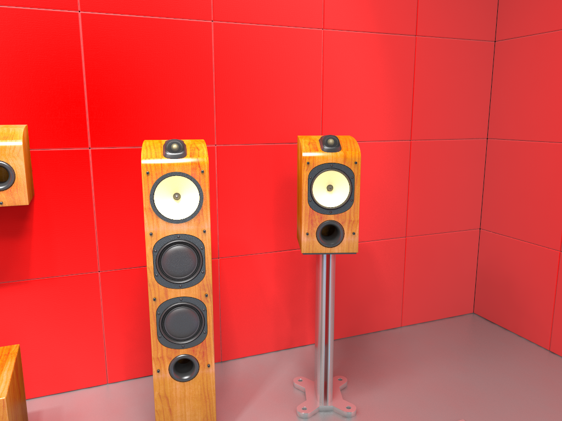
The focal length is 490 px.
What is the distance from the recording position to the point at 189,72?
6.47 ft

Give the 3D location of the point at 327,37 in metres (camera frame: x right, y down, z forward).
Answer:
(0.21, -0.77, 2.17)

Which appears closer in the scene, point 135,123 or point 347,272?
point 135,123

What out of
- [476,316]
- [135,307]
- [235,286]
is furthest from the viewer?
[476,316]

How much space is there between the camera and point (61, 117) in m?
1.82

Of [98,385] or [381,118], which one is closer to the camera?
[98,385]

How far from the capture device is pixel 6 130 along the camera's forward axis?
1628 millimetres

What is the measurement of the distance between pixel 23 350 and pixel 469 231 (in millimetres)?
2243

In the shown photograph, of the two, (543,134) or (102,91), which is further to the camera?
(543,134)

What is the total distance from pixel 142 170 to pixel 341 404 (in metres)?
1.17

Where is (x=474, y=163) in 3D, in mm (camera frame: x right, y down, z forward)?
(1041, -253, 2619)

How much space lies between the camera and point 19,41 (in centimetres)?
173

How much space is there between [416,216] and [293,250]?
2.32 feet

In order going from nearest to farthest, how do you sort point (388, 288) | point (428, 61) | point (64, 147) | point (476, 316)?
point (64, 147) → point (428, 61) → point (388, 288) → point (476, 316)

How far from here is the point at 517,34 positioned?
2397 mm

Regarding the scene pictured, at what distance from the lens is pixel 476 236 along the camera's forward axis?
8.91ft

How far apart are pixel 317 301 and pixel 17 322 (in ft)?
3.83

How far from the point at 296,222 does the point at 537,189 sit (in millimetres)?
1184

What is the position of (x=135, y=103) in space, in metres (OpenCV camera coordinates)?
(-0.57, -0.42, 1.91)

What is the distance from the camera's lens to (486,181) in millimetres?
2650

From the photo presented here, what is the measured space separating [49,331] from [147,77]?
1.09 metres

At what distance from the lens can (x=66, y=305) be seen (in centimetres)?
195

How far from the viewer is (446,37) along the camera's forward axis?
241 cm
